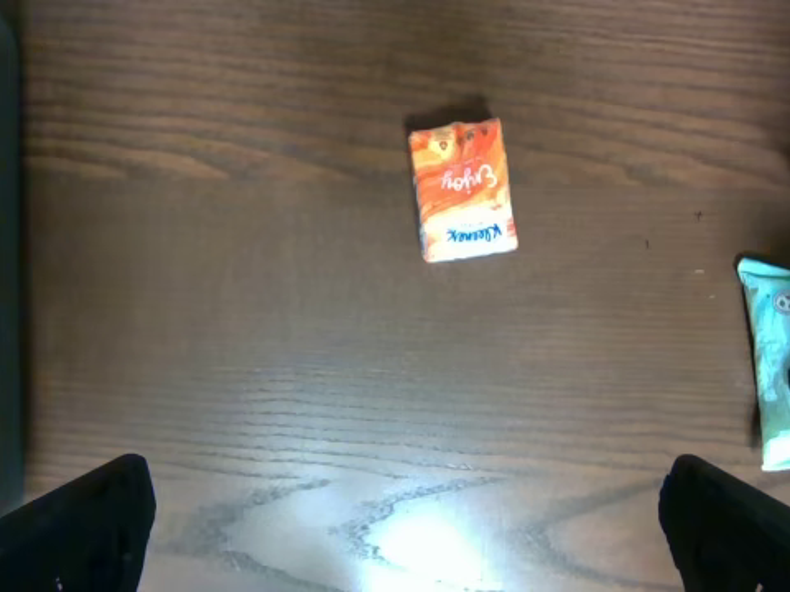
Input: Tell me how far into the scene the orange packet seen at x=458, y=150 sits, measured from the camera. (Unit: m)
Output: 0.295 m
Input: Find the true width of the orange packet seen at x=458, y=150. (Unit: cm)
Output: 5.0 cm
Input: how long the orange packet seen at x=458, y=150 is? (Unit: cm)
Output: 7.5 cm
